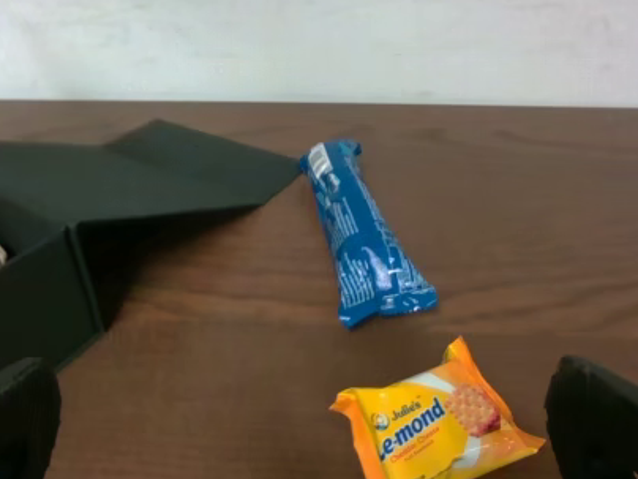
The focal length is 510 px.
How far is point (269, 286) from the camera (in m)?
0.340
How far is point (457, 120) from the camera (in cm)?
55.7
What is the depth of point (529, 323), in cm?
31.1
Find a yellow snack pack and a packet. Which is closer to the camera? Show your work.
Yellow snack pack: at (438, 433), depth ≈ 23.1 cm
Packet: at (382, 283), depth ≈ 30.0 cm
Compare the depths: 23.1 < 30.0
Answer: yellow snack pack
